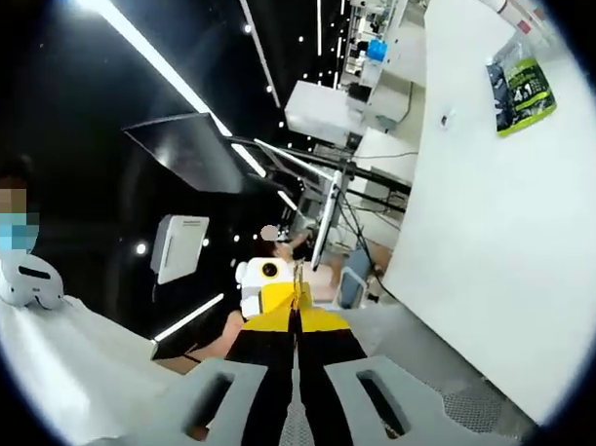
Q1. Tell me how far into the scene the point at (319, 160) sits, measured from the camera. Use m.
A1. Around 0.694 m

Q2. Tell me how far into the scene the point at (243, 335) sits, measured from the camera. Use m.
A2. Around 0.081 m

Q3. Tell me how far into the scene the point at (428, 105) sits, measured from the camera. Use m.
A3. Around 0.413 m

